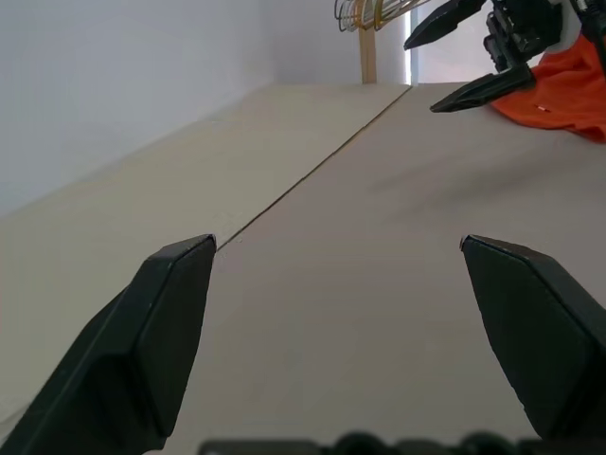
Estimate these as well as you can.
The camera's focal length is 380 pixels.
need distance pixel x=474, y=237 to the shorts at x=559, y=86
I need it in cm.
My estimate is 67.6 cm.

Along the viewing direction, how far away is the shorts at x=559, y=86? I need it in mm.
609 mm or so.

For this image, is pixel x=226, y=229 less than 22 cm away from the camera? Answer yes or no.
No

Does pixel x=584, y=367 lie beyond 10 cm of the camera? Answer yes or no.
No

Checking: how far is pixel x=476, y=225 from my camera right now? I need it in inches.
Estimated at 13.9 in.

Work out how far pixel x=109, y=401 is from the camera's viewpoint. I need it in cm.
About 6.0 cm.

